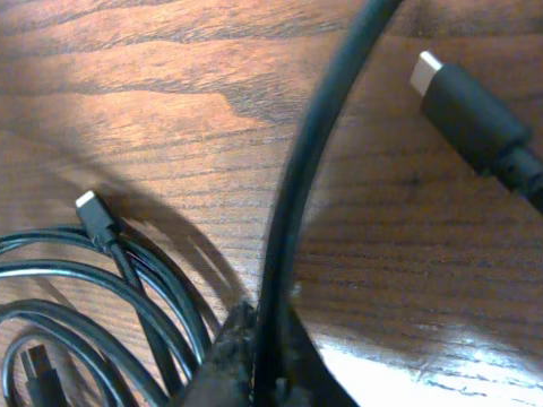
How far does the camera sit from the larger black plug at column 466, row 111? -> 0.074 m.
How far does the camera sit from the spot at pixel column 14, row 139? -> 0.151 m.
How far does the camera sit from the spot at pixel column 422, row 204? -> 0.086 m.
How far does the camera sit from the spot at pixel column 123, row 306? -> 0.139 m.
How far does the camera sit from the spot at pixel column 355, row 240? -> 0.094 m.
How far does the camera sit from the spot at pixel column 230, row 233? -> 0.110 m.
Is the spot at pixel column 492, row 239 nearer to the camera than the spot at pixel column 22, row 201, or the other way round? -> The spot at pixel column 492, row 239.
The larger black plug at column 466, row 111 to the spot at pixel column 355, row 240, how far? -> 0.038 m.
